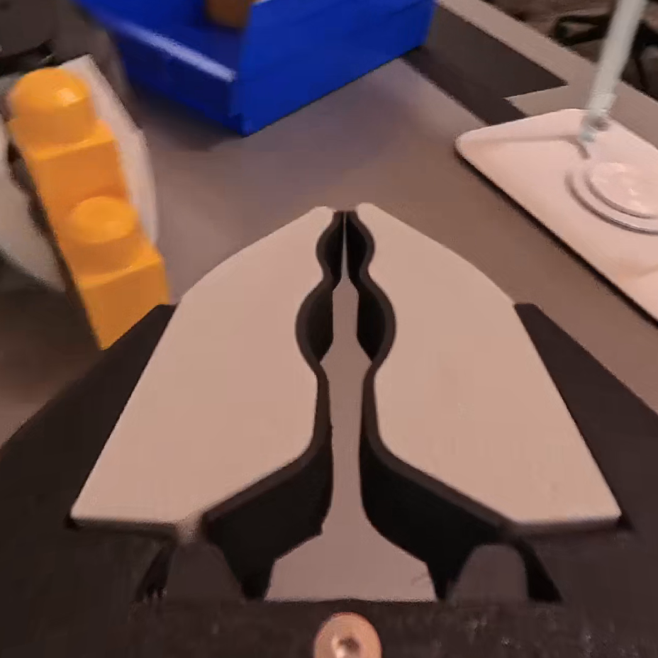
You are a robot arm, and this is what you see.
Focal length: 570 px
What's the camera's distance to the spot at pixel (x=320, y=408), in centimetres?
roughly 7.9 cm
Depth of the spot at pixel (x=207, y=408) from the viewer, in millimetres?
roughly 80 mm
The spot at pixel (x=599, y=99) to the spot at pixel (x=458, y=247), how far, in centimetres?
roughly 19.0 cm
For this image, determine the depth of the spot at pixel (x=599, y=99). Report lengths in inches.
roughly 16.3 in
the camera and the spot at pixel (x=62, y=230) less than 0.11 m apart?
no
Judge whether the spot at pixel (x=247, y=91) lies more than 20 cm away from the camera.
yes
